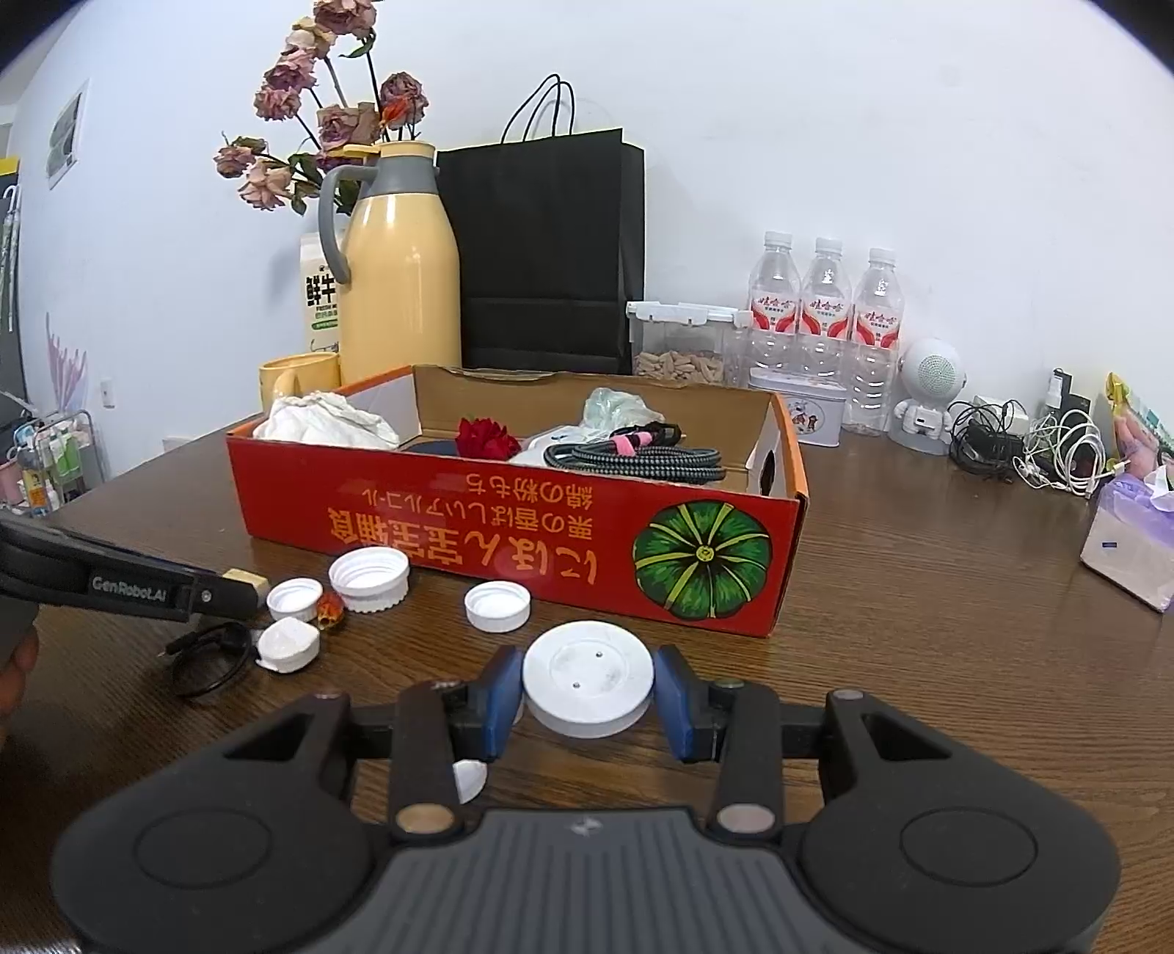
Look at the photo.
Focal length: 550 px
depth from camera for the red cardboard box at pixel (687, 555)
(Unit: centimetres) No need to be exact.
Relative to the camera, the red cardboard box at pixel (687, 555) sits at a depth of 23 cm.
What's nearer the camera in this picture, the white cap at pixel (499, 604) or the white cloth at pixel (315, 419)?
From the camera's viewpoint, the closer of the white cap at pixel (499, 604) and the white cloth at pixel (315, 419) is the white cap.
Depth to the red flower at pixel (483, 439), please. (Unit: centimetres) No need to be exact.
The z-distance from the camera to the red flower at pixel (483, 439) is 34 cm.
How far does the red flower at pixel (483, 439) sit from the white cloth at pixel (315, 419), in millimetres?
The real-world distance between the white cloth at pixel (315, 419) and the red flower at pixel (483, 439) is approximately 116 mm.
